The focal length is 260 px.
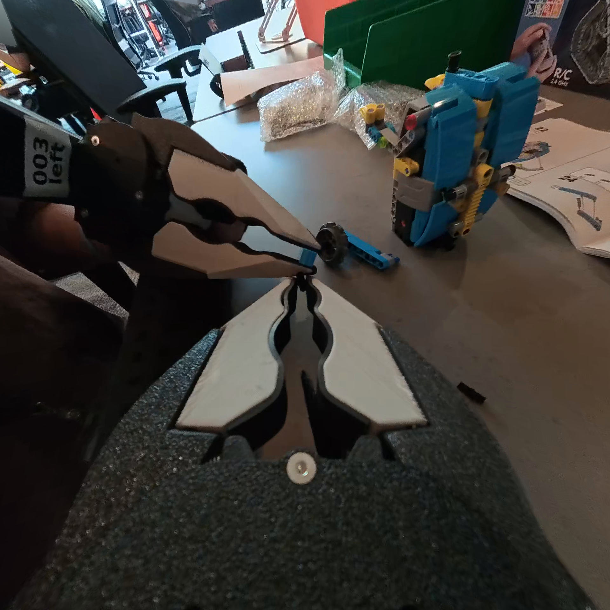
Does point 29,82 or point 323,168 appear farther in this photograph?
point 29,82

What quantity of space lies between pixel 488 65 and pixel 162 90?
90.0 centimetres

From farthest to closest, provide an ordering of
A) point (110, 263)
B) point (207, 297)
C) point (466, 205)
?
point (110, 263) > point (207, 297) > point (466, 205)

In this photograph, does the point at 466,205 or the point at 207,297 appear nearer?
the point at 466,205

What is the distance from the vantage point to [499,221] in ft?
0.79

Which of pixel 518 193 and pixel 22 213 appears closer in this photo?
pixel 518 193

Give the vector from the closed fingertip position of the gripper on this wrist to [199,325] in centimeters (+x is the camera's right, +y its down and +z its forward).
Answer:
(-9.0, 3.3, 6.8)

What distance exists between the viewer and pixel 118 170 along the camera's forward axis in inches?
6.04

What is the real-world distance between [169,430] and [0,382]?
24.7 cm

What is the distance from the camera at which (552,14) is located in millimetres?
316

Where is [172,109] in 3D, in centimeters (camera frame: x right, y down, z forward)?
(-139.5, -205.1, 268.4)

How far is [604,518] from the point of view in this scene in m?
0.12

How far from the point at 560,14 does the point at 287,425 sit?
1.831 feet

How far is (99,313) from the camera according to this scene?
0.30 m

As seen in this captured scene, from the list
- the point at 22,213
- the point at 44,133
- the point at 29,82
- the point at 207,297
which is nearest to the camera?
the point at 44,133

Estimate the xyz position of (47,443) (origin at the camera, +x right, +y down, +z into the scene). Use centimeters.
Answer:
(-20.9, 11.3, 20.8)

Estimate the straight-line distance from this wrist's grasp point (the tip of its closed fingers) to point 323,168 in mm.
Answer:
275

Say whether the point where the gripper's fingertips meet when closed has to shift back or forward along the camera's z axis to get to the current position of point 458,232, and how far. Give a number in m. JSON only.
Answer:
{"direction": "forward", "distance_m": 0.063}

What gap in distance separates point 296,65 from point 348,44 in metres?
0.19

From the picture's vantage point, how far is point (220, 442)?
0.06m

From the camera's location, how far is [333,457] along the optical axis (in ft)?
0.53

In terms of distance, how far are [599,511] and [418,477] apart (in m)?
0.16

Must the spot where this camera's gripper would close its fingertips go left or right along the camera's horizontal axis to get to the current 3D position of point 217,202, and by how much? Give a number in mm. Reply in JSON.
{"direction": "left", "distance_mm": 49}

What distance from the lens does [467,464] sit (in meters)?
0.06

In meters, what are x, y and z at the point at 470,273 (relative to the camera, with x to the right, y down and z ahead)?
(0.140, -0.027, 0.216)

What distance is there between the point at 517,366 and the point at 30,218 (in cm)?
48.9

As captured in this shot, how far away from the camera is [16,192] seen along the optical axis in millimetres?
131
